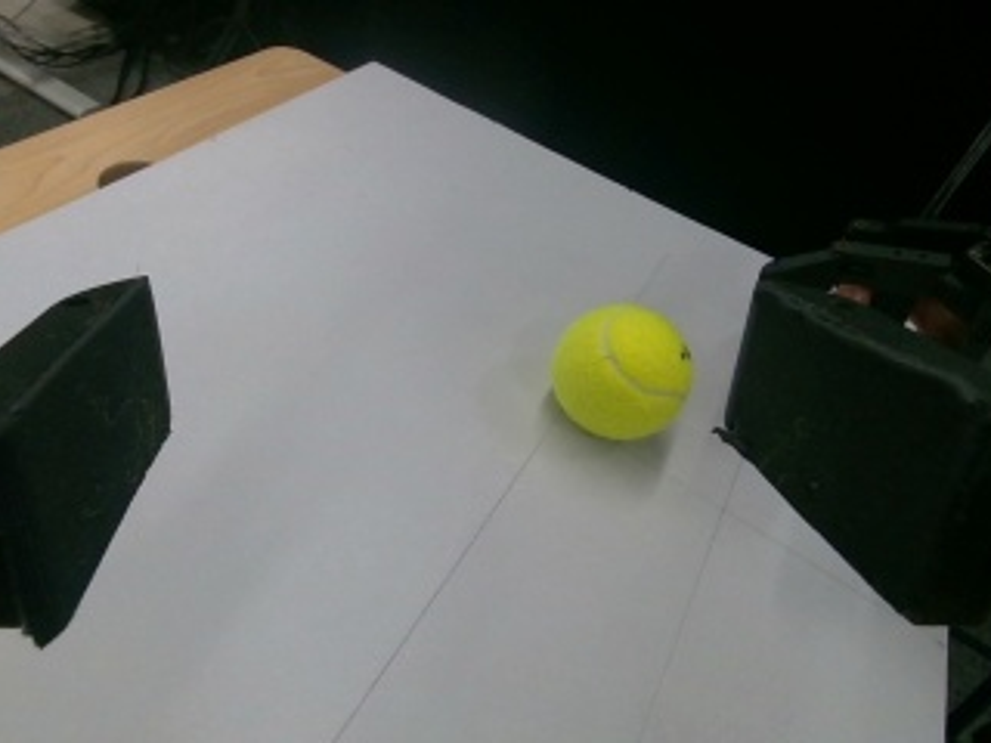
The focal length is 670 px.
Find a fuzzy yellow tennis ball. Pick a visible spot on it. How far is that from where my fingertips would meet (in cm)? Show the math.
Where the fingertips would meet: pixel (434, 342), depth: about 10.8 cm
Fuzzy yellow tennis ball: pixel (620, 363), depth: about 30.7 cm
Forward = object depth - fingertip depth = 30.7 - 10.8 = 19.9 cm
Right of the fingertips: about 9.4 cm
Down from the fingertips: about 0.1 cm
Straight-line distance = sqrt(forward^2 + right^2 + down^2) = sqrt(19.9^2 + 9.4^2 + 0.1^2) = 22.0 cm
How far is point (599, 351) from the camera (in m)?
0.311
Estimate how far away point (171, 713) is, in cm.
22.8
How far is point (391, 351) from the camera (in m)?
0.363
